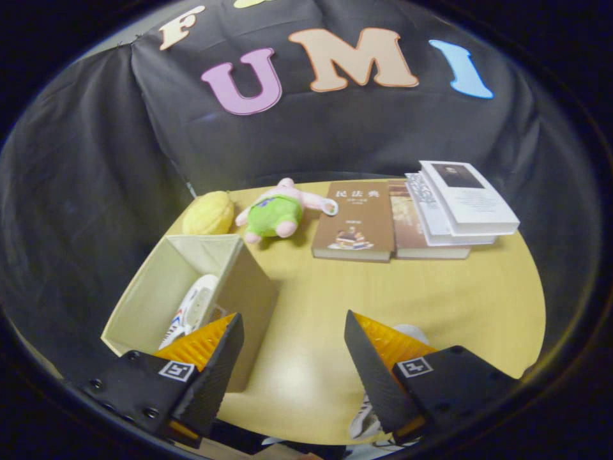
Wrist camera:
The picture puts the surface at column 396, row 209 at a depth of 455 mm.
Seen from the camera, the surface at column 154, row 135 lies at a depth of 683 mm.
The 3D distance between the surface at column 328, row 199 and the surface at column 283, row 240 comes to 159 mm.
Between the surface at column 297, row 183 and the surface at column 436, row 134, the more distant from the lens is the surface at column 297, row 183.
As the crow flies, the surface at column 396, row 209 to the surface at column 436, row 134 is 402 mm.
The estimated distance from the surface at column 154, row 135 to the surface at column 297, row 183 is 739 mm.
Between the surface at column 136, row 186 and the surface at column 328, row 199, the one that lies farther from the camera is the surface at column 136, row 186.
